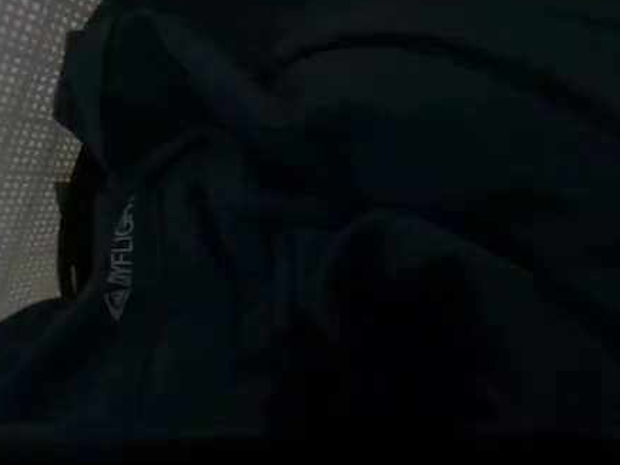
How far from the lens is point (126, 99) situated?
114 mm

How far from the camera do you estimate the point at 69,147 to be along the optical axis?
0.197 metres

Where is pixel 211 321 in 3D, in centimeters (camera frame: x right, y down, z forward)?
(-2.0, 1.8, 9.2)

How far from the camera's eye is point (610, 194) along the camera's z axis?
8.6 cm

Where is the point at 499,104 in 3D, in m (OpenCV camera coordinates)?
(0.037, -0.025, 0.091)

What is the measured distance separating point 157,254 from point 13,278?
0.141 metres

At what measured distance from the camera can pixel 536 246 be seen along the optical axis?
8.8cm

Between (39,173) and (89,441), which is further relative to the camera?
(39,173)

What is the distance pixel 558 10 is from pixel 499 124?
0.091 feet

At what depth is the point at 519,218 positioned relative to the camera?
90 mm

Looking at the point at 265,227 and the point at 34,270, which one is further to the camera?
the point at 34,270

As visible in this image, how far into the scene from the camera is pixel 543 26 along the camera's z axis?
93mm

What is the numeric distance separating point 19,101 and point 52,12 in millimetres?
34

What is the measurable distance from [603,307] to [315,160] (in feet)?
0.204

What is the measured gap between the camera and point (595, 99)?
0.088 m

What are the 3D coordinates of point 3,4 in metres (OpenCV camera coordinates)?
(-0.100, -0.074, 0.149)

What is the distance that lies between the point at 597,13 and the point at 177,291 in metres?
0.102

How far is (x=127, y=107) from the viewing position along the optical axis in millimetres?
114

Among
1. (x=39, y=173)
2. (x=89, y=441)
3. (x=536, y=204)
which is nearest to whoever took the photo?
(x=89, y=441)

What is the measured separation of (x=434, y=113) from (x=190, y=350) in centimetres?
6.8

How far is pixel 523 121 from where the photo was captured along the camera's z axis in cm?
9.0

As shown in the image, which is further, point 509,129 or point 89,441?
point 509,129

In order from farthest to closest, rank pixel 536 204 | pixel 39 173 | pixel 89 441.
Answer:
pixel 39 173 → pixel 536 204 → pixel 89 441
